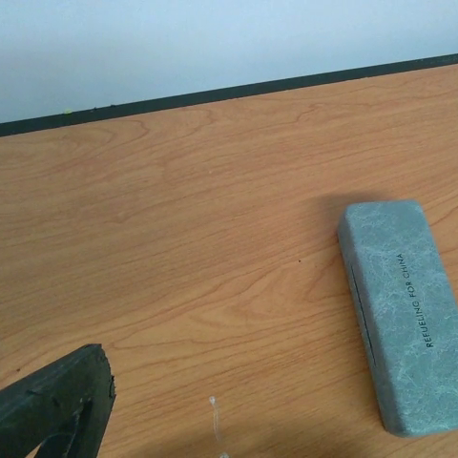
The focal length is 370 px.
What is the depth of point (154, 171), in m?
0.309
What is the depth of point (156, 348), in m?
0.246
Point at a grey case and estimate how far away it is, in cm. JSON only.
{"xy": [409, 317], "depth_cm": 24.7}
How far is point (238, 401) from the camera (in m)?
0.238
